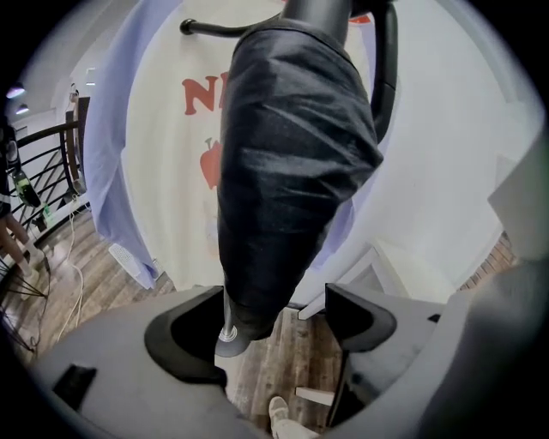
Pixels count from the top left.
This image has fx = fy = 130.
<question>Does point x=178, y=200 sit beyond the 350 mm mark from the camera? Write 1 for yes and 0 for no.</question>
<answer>0</answer>
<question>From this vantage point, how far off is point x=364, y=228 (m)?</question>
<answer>0.435 m</answer>
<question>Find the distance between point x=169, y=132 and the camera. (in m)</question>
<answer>0.115 m</answer>
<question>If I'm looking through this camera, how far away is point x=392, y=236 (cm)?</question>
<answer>43.4 cm</answer>
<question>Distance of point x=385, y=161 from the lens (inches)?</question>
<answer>12.9 in</answer>
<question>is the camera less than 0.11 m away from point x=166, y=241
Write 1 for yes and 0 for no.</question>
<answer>0</answer>
